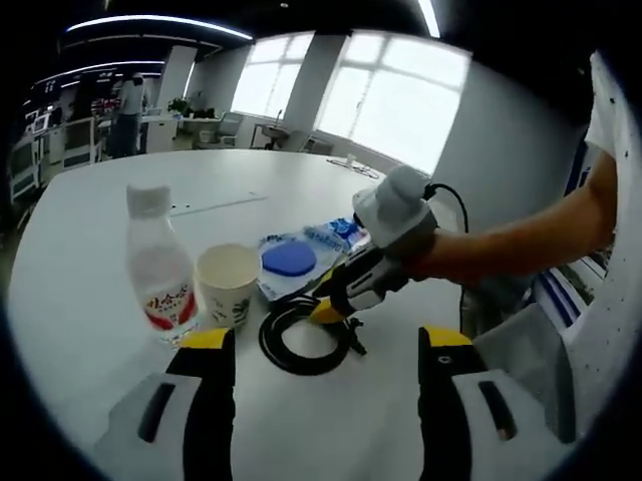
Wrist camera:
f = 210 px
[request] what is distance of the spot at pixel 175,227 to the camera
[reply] 32.7 centimetres
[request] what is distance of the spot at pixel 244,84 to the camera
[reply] 327.0 centimetres
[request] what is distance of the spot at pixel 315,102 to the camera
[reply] 260.3 centimetres
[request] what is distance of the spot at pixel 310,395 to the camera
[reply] 17.6 centimetres
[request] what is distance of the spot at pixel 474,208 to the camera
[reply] 191.3 centimetres
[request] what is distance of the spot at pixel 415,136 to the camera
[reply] 211.7 centimetres
